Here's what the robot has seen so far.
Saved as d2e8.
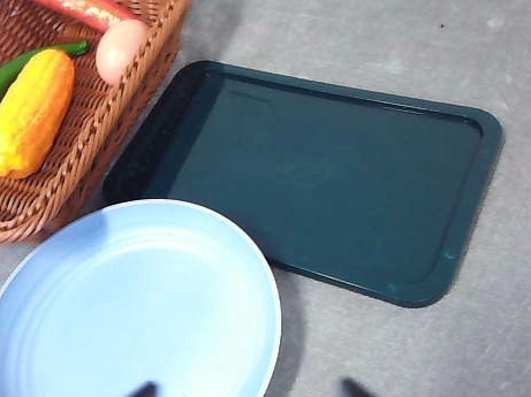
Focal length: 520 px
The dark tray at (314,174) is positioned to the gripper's right.
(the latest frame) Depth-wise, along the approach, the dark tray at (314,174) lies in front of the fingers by 27 cm.
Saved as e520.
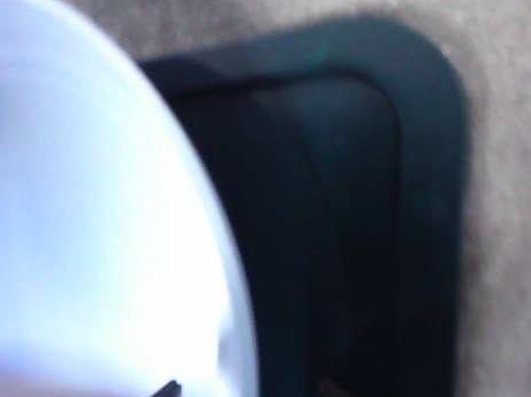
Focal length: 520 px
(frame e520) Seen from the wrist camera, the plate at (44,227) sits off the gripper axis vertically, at 3 cm up.
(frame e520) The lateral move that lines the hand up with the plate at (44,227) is 6 cm left.
